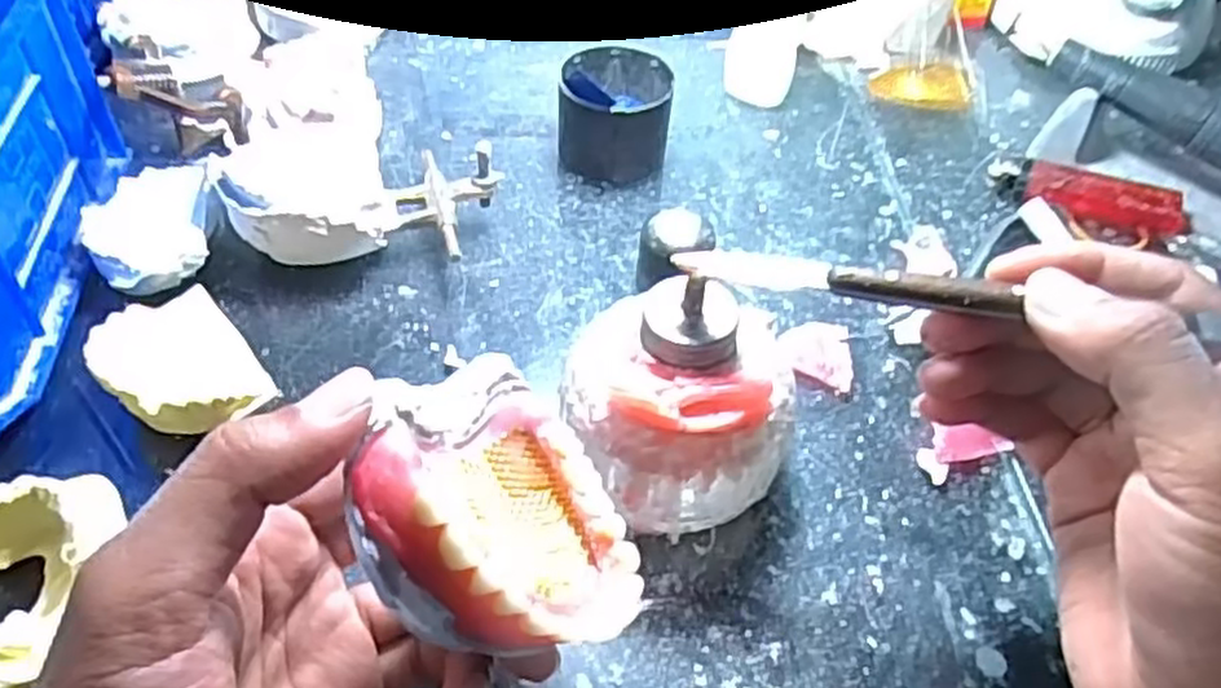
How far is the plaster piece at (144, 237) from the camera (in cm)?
34.0
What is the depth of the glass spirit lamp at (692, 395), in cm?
27.5
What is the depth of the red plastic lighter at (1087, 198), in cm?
40.2
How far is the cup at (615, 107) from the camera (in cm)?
40.1
